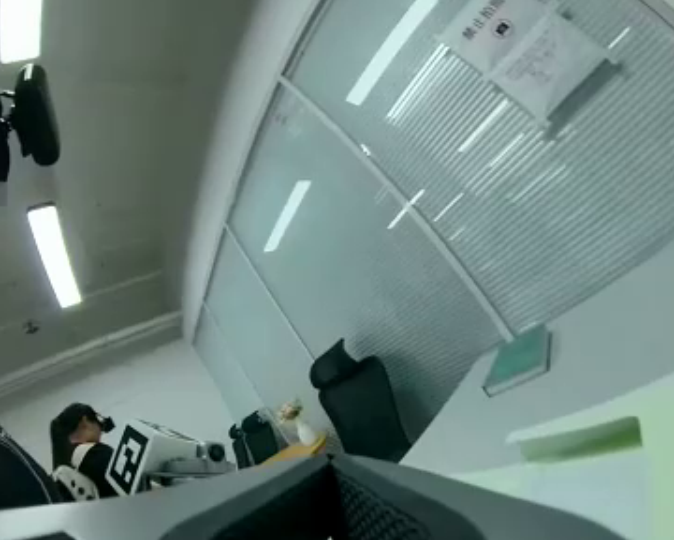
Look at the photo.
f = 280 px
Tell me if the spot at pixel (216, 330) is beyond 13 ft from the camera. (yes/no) No.
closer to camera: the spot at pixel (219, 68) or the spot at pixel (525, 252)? The spot at pixel (525, 252).
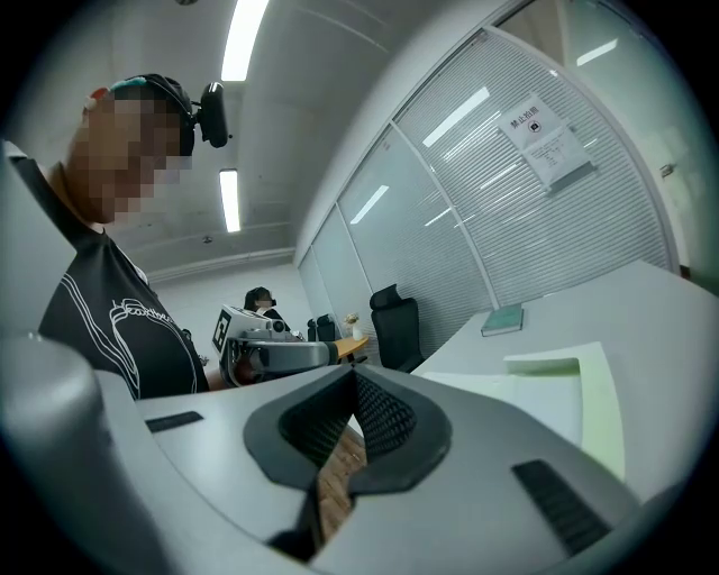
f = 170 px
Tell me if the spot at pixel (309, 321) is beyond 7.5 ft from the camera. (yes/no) Yes.
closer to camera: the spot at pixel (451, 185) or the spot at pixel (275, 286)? The spot at pixel (451, 185).
